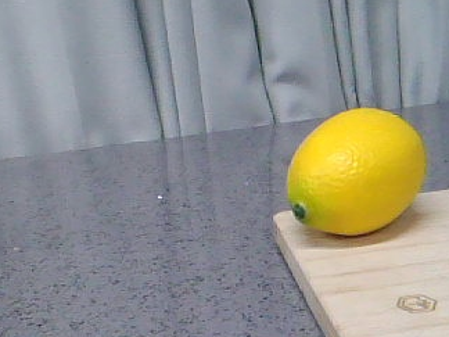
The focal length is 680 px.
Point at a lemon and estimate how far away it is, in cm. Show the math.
Location: (359, 171)
Opposite edges: (288, 172), (426, 172)
Apparent span = 426 − 288 = 138 px
True span ≈ 7.5 cm
Distance from the camera = focal length × true span / apparent span = 680 × 7.5 / 138 = 37.0 cm
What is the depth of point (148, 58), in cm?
72.1
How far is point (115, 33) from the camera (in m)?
0.694
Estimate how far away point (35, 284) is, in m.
0.412
